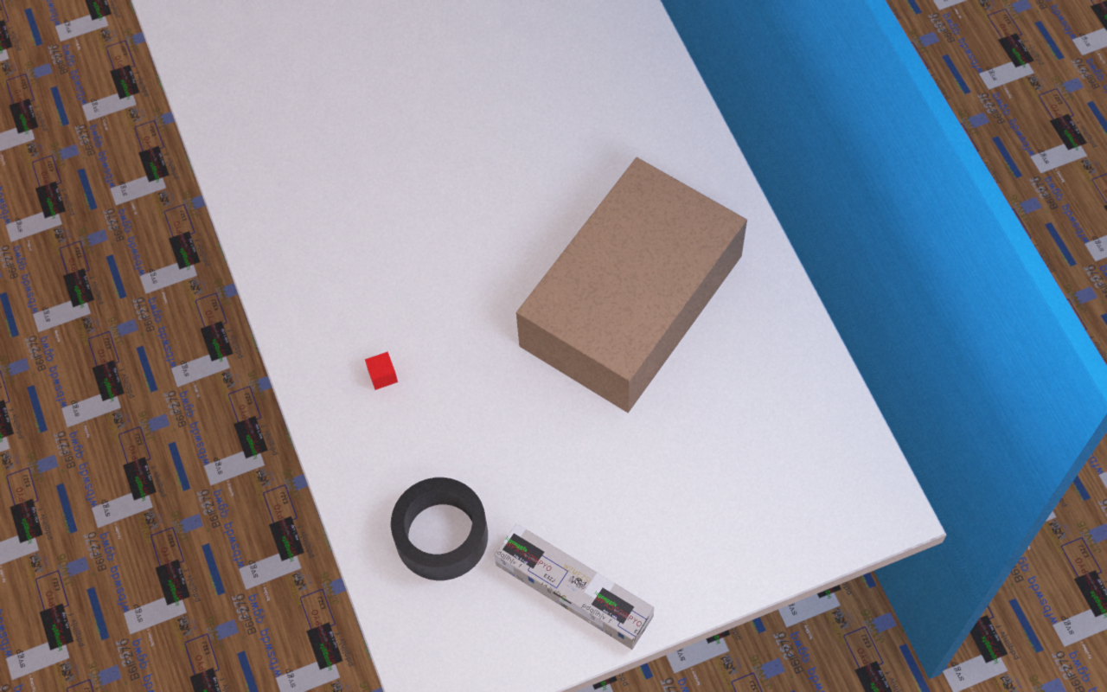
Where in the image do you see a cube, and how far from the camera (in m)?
(381,370), 2.017 m

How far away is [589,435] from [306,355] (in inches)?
13.98

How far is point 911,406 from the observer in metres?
2.283

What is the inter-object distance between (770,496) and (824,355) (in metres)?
0.193

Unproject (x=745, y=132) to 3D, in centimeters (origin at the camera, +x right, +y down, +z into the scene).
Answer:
(28.5, -31.7, 255.3)

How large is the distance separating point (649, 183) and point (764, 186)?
1.800 feet

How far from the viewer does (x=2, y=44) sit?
10.573 ft

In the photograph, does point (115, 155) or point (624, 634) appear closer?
point (624, 634)

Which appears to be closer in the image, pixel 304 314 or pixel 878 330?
pixel 304 314

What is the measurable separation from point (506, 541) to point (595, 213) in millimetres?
406

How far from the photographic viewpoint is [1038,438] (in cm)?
191.4

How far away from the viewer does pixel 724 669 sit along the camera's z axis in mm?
2672

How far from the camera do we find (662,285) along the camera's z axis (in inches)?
78.18

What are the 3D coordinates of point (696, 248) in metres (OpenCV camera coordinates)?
(0.167, -0.114, 2.005)

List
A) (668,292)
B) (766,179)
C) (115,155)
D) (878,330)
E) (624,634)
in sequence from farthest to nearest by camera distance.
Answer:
(115,155) → (766,179) → (878,330) → (668,292) → (624,634)

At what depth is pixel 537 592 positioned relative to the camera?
6.317ft

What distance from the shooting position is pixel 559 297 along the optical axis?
78.04 inches

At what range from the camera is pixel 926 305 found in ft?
6.874
